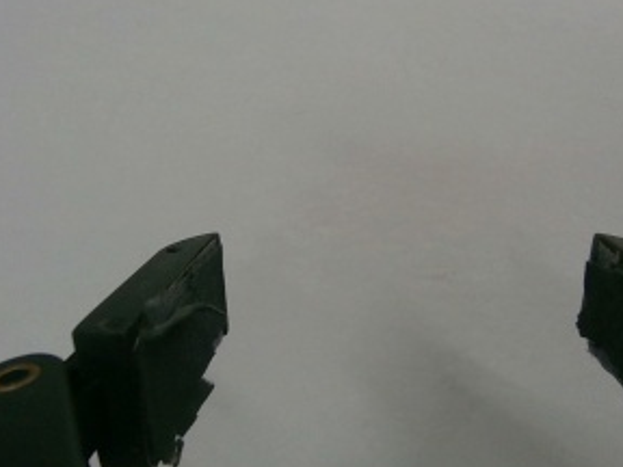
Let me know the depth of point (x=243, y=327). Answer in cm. 15.3 centimetres.
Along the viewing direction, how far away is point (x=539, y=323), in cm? 14.2 centimetres.
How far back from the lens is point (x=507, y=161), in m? 0.177 metres.
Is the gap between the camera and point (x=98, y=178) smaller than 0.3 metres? Yes.
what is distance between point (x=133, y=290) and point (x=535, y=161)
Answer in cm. 15.6 centimetres.
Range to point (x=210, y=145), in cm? 19.6 centimetres.
